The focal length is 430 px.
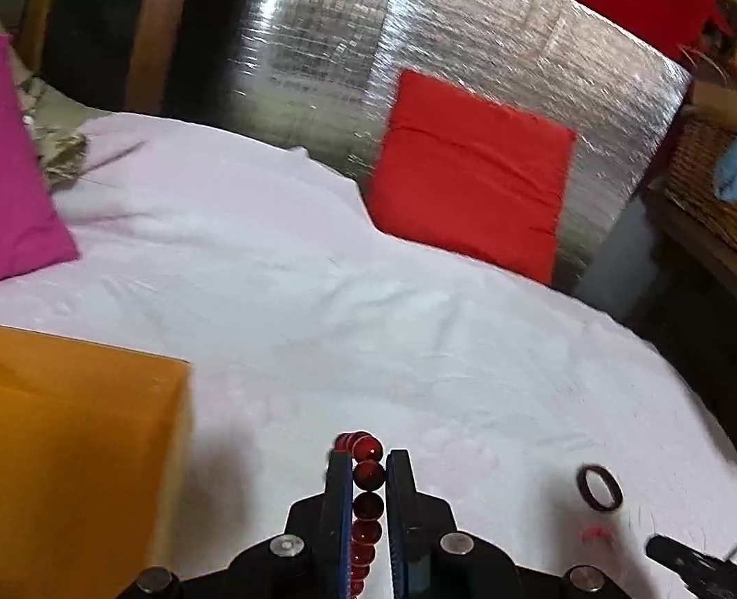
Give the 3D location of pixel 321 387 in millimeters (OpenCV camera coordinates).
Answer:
(-37, 70, 331)

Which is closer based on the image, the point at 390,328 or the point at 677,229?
the point at 390,328

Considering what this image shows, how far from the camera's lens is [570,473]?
1.070 feet

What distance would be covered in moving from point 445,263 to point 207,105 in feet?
2.31

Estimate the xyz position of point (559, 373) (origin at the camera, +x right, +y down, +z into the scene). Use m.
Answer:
(0.227, 0.082, 0.465)

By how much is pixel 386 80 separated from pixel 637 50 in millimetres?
584

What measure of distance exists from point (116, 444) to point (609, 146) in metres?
1.05

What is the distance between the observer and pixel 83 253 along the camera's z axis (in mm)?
406

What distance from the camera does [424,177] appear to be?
2.520 feet

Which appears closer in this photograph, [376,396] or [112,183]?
[376,396]

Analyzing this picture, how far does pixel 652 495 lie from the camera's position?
336mm

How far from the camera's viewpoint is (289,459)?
26.7 centimetres

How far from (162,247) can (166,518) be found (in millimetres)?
361

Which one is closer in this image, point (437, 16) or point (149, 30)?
point (149, 30)

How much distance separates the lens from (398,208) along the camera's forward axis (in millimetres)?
747

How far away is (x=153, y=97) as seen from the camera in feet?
2.29

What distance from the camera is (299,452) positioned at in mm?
274

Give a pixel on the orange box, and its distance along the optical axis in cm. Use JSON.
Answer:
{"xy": [17, 433], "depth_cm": 19.7}

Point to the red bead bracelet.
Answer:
(368,502)
